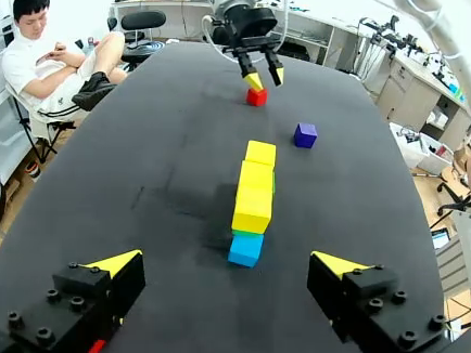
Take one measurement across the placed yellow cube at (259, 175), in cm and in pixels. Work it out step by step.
True size ≈ 3.2 cm
Endpoints: (240, 173), (273, 178)
Apparent size = sqrt((273 - 240)^2 + (178 - 173)^2) = 33 px
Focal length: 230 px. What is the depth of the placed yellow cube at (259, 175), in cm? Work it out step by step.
Distance from the camera = focal length * true size / apparent size = 230 * 3.2 / 33 = 22.3 cm
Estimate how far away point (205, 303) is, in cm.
21.1
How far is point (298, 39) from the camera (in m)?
2.485
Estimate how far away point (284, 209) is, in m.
0.298
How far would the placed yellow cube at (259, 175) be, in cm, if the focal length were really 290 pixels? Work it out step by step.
Distance from the camera = focal length * true size / apparent size = 290 * 3.2 / 33 = 28.1 cm
